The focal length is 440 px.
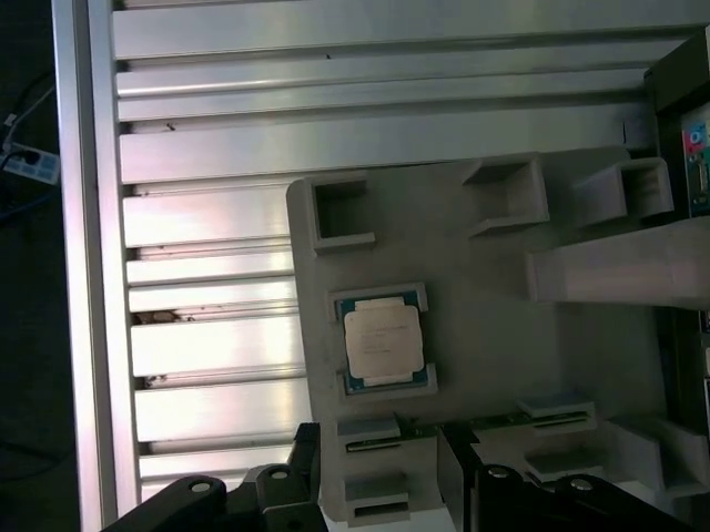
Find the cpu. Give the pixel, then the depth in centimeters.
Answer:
(383, 343), 25.0 centimeters

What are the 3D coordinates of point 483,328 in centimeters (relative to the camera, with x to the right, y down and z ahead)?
(7.9, 3.4, 26.6)

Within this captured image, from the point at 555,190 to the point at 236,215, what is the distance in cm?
19.7

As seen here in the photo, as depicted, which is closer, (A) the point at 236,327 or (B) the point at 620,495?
(B) the point at 620,495

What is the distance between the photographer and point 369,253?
26.6 cm

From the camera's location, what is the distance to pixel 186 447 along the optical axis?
0.879ft

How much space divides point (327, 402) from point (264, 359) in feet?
0.153

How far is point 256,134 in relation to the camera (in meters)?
0.274

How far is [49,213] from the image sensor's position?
1.057m

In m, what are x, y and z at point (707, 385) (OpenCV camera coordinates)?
(0.209, 0.067, 0.256)

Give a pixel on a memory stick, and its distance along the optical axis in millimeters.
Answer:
(521, 421), 249 millimeters

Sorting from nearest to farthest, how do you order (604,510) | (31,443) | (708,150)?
1. (604,510)
2. (708,150)
3. (31,443)

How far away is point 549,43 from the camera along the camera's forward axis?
28.2cm

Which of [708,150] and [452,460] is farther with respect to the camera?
[708,150]

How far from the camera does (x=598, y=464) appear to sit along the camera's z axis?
24.7 centimetres

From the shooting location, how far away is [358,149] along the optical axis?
27.4 cm

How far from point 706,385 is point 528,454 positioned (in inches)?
4.39

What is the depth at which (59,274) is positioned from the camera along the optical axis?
41.65 inches

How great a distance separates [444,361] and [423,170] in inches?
4.62
